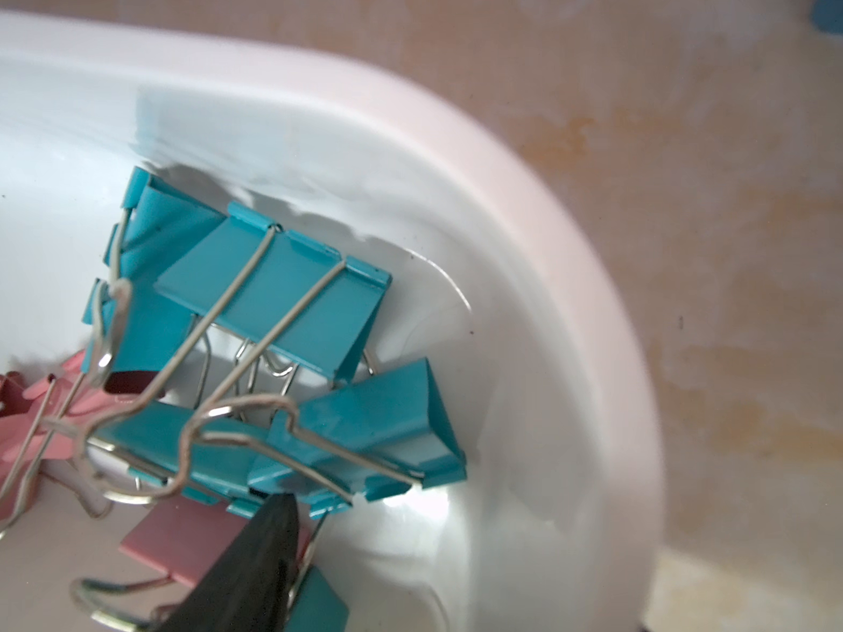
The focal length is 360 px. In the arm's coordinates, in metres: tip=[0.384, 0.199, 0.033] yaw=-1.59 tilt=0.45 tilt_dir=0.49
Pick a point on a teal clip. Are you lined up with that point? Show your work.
Teal clip: at (362, 437)
Spot straight below the gripper: (395, 502)
Error right in the image: about -0.006 m
Error up in the image: about 0.022 m
Image right, in the arm's axes = (cos(yaw), sin(yaw)) = (cos(-1.59), sin(-1.59)) = (-0.019, -1.000)
Image up, in the arm's axes = (-sin(yaw), cos(yaw)) = (1.000, -0.019)
Move = error right * image right + error up * image up = -0.006 * (-0.019, -1.000) + 0.022 * (1.000, -0.019) = (0.022, 0.006) m
Goal = tip + move = (0.384, 0.199) + (0.022, 0.006) = (0.406, 0.205) m
Distance to move = sqrt(0.022^2 + 0.006^2) = 0.023 m
Lined up (within 0.02 m)? 0.023 >= 0.02, so no
